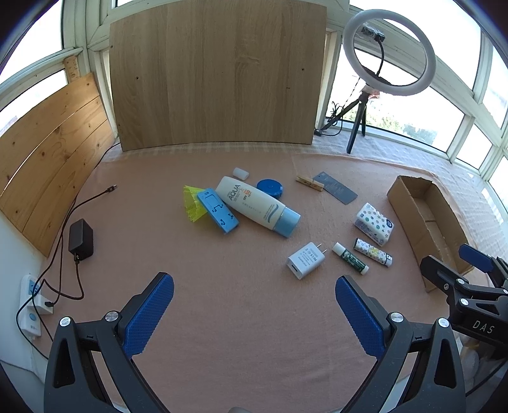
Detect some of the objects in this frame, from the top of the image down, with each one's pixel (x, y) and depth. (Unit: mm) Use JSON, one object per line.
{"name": "wooden clothespin", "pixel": [309, 182], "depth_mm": 386}
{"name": "blue round lid", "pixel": [273, 188], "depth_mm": 364}
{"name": "dark gray card", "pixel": [342, 193], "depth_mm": 387}
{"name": "white sunscreen tube", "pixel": [262, 208], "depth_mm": 304}
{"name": "white patterned lip balm", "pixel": [379, 228], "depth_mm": 300}
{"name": "white patterned lip balm", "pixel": [360, 245], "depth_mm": 298}
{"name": "green lip balm tube", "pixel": [344, 254], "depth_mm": 284}
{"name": "white usb charger", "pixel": [303, 261], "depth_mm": 265}

